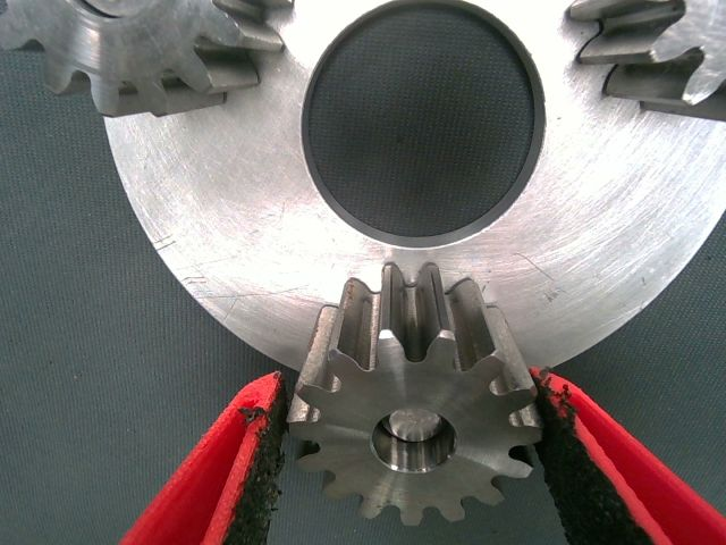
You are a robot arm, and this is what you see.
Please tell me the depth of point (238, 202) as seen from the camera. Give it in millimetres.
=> 98 mm
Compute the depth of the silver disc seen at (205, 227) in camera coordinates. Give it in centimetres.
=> 10.1 cm
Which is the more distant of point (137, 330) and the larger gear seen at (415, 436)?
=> point (137, 330)
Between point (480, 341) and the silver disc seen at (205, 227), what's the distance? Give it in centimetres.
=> 6.6 cm
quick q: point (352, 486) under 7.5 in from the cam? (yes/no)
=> yes
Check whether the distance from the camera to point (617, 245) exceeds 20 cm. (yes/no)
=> no
